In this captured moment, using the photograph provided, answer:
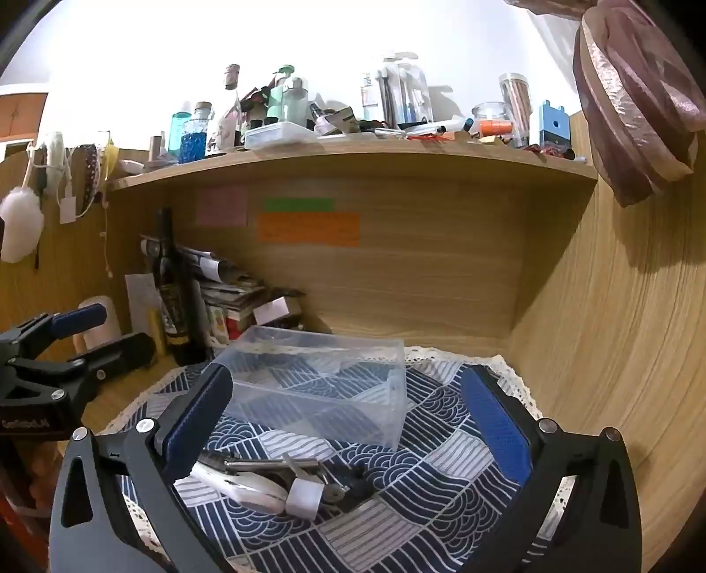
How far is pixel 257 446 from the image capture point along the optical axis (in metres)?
0.283

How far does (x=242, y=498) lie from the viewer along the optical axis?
0.605 ft

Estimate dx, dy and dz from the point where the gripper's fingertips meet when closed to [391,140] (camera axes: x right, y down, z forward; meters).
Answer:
(0.044, -0.187, 0.109)

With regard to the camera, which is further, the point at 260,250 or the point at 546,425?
the point at 260,250

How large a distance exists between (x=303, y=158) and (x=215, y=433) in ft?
1.169

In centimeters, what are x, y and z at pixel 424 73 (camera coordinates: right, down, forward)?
(13.6, -37.8, 34.4)

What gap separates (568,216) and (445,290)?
0.266 m

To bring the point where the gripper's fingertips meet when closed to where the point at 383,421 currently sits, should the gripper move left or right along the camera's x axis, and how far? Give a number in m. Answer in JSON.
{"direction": "right", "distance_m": 0.040}

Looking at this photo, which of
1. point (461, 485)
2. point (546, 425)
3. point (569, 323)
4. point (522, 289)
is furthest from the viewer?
point (522, 289)

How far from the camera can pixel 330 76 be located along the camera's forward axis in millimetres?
414

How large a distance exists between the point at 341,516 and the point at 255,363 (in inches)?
12.40

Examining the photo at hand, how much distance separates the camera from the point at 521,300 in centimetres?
42.4

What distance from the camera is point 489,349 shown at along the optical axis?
1.600 feet

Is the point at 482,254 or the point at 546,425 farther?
the point at 482,254

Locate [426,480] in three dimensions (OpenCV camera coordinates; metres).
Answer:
(0.089, 0.208, 0.239)

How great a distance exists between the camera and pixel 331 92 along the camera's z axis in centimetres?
42.4

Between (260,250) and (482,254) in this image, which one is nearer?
(482,254)

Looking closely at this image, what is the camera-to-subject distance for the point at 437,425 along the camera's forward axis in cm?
32.6

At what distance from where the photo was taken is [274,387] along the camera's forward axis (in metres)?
0.398

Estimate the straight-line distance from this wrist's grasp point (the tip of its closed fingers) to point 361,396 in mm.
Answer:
288

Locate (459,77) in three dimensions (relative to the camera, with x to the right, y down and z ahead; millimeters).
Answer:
(219, -415, 369)

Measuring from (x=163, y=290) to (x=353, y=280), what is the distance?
0.350 meters

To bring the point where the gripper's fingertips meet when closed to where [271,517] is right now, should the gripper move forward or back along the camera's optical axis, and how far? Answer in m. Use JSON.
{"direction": "forward", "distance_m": 0.061}

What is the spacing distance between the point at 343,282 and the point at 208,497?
42.6 centimetres

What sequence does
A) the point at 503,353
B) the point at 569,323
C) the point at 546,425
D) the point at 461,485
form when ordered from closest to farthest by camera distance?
the point at 546,425 < the point at 461,485 < the point at 569,323 < the point at 503,353

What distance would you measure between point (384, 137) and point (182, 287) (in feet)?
1.295

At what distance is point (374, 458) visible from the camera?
27.6 centimetres
